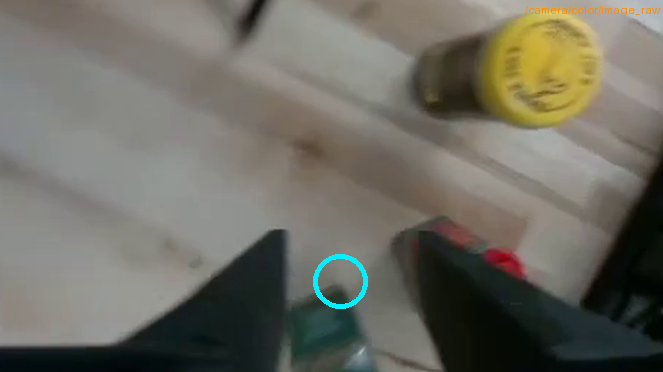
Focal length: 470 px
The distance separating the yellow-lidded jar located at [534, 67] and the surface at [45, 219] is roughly 28.4 cm.
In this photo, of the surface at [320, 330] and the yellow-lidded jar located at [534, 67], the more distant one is the surface at [320, 330].
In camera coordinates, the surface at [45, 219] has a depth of 28.1 cm.
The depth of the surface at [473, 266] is 8.6 cm.
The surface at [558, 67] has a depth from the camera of 19.2 cm.
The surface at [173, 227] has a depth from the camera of 29.2 cm.
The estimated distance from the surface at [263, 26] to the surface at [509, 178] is 18.8 cm.
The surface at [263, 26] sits 27.8 cm from the camera.
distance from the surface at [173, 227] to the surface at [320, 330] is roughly 11.3 cm
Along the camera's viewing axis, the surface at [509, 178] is 31.5 cm out.
